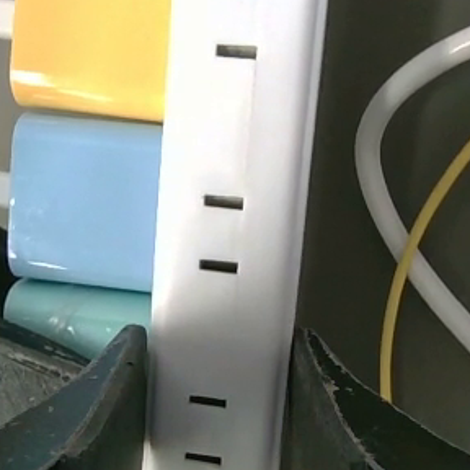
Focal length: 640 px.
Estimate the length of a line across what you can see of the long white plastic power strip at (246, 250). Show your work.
Real size: about 2.9 cm
Opposite edges: (157, 244), (301, 254)
Apparent size = sqrt((301 - 157)^2 + (254 - 244)^2) = 144 px
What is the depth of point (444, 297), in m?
0.165
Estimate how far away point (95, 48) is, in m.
0.150
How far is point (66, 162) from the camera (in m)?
0.160
